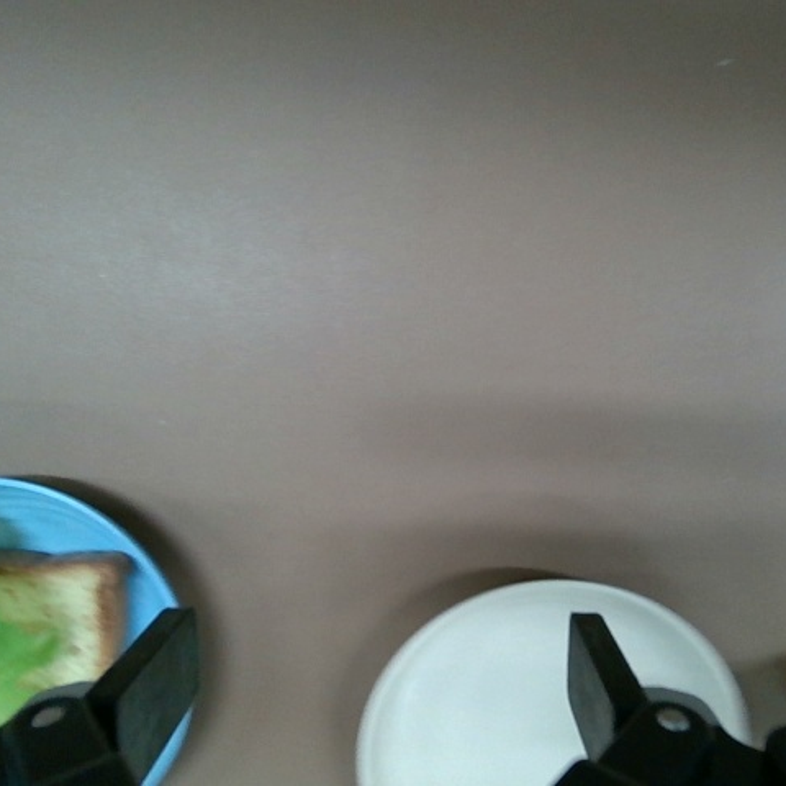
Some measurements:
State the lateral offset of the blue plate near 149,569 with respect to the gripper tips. The left/right gap between the gripper fingers and the blue plate near 149,569 measures 0.127 metres left.
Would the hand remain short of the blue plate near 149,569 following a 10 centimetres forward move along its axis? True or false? True
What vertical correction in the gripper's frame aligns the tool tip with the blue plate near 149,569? The up/down offset of the blue plate near 149,569 from the tool axis, in the gripper's frame, is 0.042 metres down.
